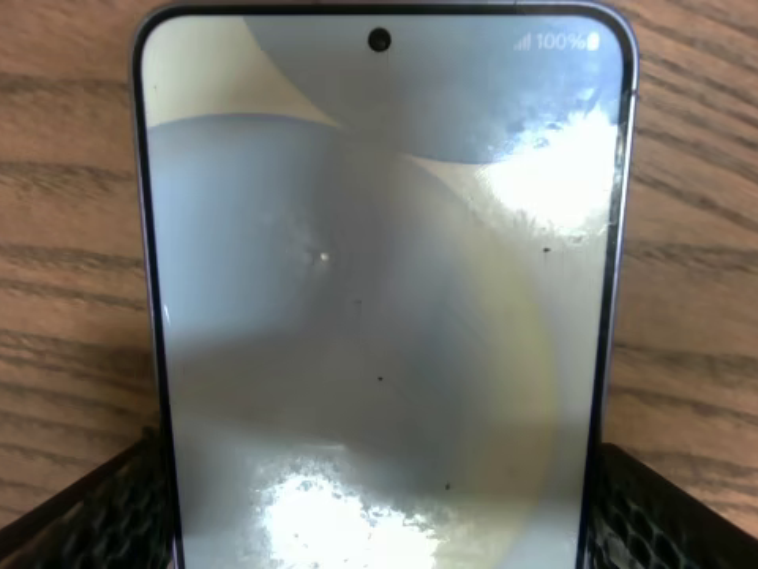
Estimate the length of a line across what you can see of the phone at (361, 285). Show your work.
Real span ≈ 7.5 cm
Opposite edges: (149, 285), (615, 285)
Span in pixels = 615 − 149 = 466 px
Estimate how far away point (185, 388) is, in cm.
8.5
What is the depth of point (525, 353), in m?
0.08
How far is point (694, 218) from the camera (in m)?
0.09
